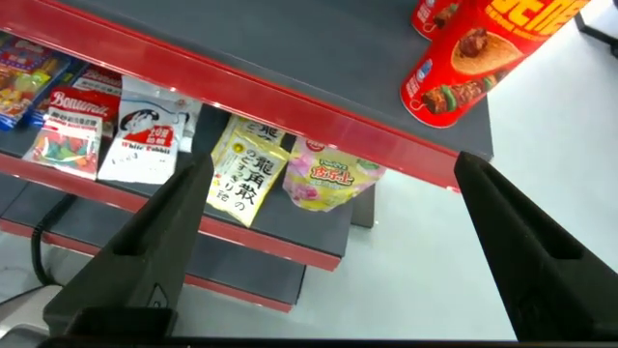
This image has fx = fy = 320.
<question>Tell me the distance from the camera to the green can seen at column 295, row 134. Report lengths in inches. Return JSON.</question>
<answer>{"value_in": null}</answer>
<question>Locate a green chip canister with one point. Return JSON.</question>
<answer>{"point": null}</answer>
<question>is there a red can here
Return JSON.</question>
<answer>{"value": true}</answer>
